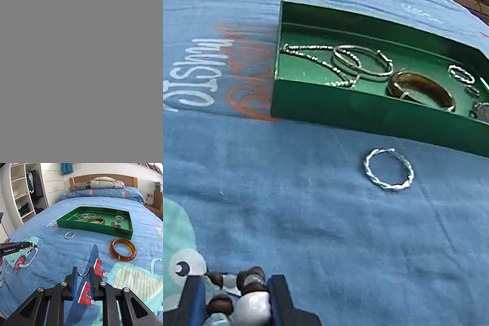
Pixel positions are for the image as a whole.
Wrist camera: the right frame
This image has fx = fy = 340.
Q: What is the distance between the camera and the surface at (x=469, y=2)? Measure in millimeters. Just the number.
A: 1469
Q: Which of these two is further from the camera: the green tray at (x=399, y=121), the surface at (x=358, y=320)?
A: green tray at (x=399, y=121)
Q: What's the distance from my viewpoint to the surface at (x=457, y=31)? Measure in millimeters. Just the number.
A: 642
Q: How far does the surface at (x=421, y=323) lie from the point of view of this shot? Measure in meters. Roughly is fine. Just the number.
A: 0.17
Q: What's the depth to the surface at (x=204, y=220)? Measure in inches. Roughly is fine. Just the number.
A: 7
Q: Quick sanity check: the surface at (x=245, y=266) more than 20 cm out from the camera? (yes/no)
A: No.
